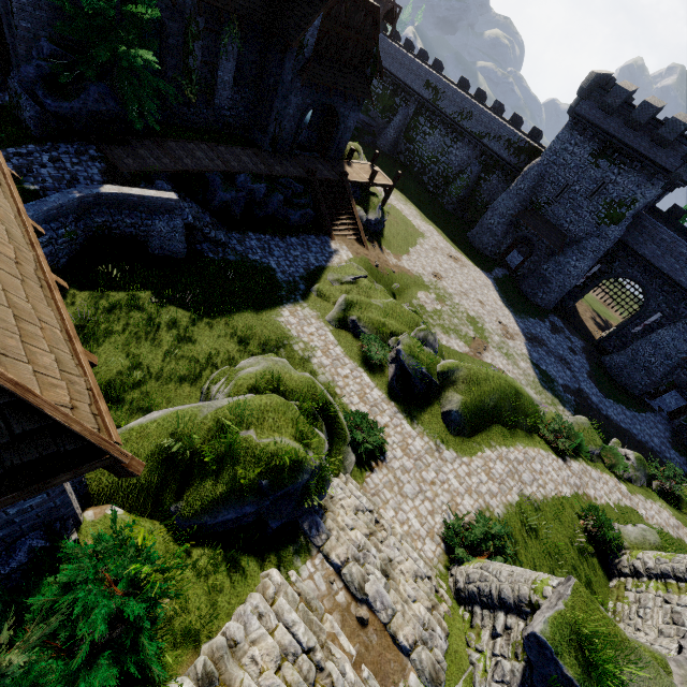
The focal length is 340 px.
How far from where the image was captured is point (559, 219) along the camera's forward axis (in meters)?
33.9

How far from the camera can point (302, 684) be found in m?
6.06

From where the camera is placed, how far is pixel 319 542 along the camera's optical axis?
27.9ft

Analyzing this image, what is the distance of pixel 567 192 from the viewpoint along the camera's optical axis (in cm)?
3297

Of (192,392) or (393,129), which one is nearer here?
(192,392)

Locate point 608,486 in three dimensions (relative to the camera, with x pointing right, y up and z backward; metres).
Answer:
(14.15, -7.67, -18.38)

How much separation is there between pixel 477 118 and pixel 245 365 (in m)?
42.8

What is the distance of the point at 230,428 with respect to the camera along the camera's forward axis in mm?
7980

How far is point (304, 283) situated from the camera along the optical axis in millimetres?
19031

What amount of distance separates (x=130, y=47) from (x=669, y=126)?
1434 inches

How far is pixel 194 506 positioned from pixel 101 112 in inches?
711

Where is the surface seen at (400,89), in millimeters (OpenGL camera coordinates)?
(7607, 33627, -45500)

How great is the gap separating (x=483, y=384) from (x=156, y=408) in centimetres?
1408

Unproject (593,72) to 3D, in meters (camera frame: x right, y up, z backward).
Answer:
(21.20, 23.02, -29.17)

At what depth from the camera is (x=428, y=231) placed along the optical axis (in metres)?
36.2

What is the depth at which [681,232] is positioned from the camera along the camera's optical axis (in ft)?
107

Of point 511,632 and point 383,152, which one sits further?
point 383,152

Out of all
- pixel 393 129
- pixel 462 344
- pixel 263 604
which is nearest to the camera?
pixel 263 604

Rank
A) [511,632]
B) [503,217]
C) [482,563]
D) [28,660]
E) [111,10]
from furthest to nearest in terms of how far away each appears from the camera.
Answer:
[503,217]
[111,10]
[482,563]
[511,632]
[28,660]

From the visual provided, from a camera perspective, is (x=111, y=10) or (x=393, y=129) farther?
(x=393, y=129)

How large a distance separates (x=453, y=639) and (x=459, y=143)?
47.4 m

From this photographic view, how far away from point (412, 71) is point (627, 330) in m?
39.6

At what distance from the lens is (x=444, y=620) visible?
9555 mm
